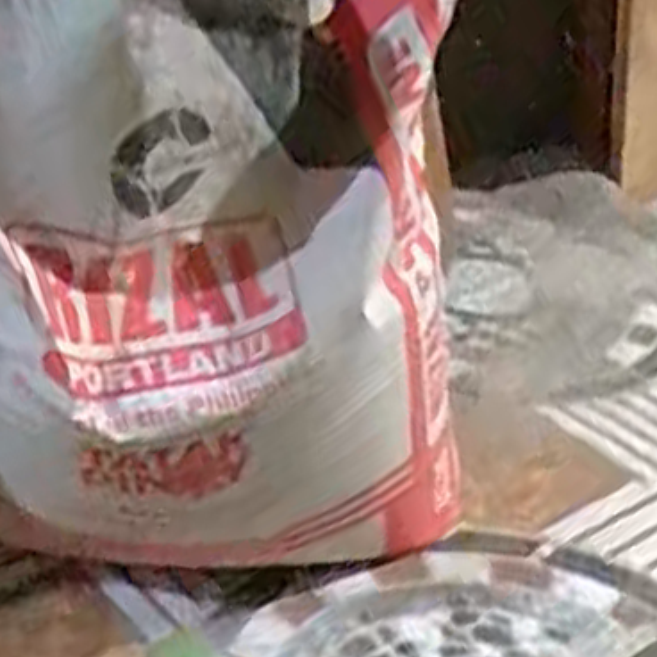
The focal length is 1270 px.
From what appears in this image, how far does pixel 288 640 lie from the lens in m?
0.805

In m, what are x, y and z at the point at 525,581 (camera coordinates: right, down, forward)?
(0.134, 0.172, 0.870)

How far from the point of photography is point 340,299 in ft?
2.325

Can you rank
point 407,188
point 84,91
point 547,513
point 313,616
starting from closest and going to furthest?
1. point 84,91
2. point 407,188
3. point 313,616
4. point 547,513

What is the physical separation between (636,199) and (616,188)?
0.109ft

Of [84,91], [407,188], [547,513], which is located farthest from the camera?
[547,513]

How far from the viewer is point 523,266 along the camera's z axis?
1258mm

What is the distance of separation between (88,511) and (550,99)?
801 millimetres

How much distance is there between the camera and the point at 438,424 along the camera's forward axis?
0.844m

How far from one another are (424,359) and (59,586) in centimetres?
28.2

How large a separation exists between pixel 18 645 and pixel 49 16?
1.292 ft

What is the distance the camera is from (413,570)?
86.9cm

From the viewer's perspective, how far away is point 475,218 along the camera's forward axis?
1344mm

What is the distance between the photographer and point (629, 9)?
1322 mm

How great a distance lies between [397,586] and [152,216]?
0.318 metres

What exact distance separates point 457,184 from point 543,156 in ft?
0.324

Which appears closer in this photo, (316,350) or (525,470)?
(316,350)

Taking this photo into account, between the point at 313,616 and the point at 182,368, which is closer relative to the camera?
the point at 182,368

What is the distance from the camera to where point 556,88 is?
1364mm

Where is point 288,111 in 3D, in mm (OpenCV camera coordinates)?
(-24, -125, 741)

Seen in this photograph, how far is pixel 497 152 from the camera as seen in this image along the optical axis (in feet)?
4.485

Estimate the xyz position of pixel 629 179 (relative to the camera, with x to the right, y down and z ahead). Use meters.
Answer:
(0.321, -0.159, 1.397)

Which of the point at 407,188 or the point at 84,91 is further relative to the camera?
the point at 407,188
